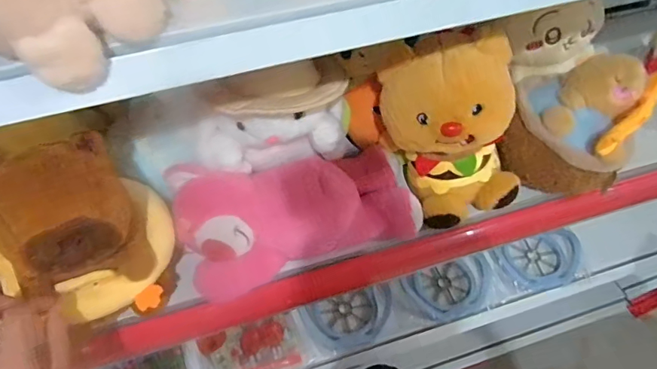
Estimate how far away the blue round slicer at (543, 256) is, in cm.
92.1
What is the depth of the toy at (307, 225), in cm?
56.0
